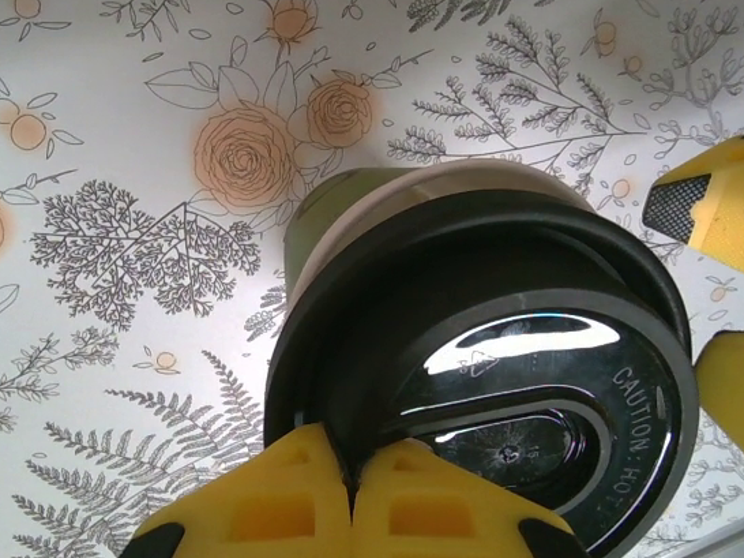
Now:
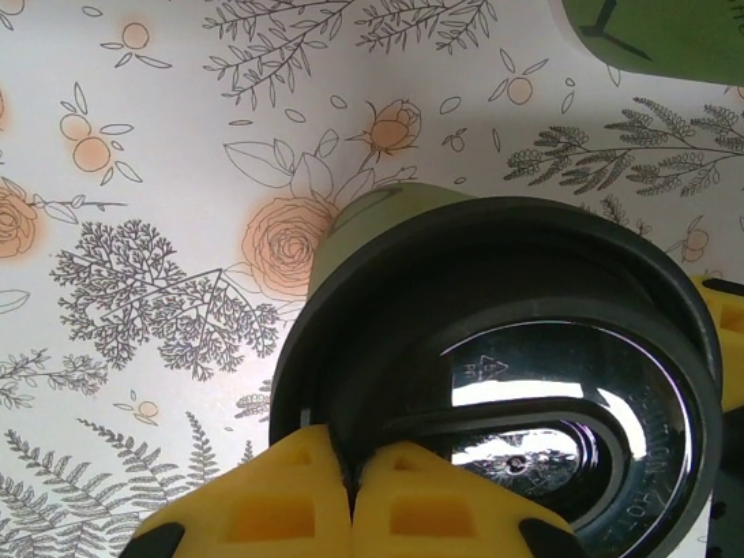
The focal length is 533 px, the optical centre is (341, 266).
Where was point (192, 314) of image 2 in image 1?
[174, 254]
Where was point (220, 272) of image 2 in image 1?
[184, 205]
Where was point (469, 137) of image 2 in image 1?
[364, 2]
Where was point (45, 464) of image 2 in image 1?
[91, 445]
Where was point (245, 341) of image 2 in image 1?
[231, 264]
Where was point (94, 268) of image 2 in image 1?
[69, 240]
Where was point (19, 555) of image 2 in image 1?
[100, 541]
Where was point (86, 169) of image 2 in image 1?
[28, 148]
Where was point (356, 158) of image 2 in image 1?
[269, 57]
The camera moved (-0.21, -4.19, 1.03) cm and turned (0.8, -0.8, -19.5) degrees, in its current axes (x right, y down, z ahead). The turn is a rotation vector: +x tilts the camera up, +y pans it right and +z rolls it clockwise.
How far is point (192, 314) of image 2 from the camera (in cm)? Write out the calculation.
Match in image 1: (174, 254)
Lens distortion: small
With the camera's turn undone = (174, 254) rotated by (-0.8, 0.8, 19.5) degrees = (194, 208)
Parallax in y = 208 − 314 = -106 px
Pixels from centre = 208 − 266 = -58 px
Depth = (focal length × move down − pixels from centre × move ahead) / parallax = (533 × (-4.19) − (-58) × 1.03) / (-106) = (-2233.27 − (-59.74)) / (-106) = -2173.53 / (-106) = 20.5 cm
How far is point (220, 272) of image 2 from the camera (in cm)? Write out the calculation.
Match in image 1: (184, 205)
Lens distortion: small
With the camera's turn undone = (184, 205) rotated by (-0.8, 0.8, 19.5) degrees = (220, 165)
Parallax in y = 165 − 272 = -107 px
Pixels from centre = 165 − 266 = -101 px
Depth = (focal length × move down − pixels from centre × move ahead) / parallax = (533 × (-4.19) − (-101) × 1.03) / (-107) = (-2233.27 − (-104.03)) / (-107) = -2129.24 / (-107) = 19.9 cm
